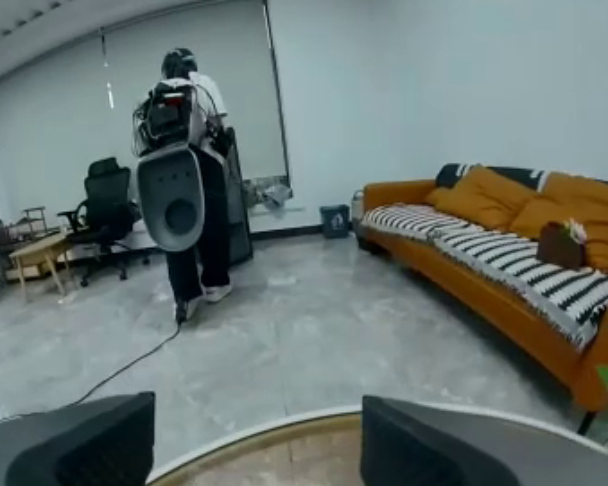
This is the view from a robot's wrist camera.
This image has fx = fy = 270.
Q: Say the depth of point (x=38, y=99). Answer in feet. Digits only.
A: 6.9
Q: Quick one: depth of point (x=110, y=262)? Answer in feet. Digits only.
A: 8.3
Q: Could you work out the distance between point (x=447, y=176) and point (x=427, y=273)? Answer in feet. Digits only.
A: 3.2
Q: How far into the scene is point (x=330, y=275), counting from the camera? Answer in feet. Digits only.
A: 6.2
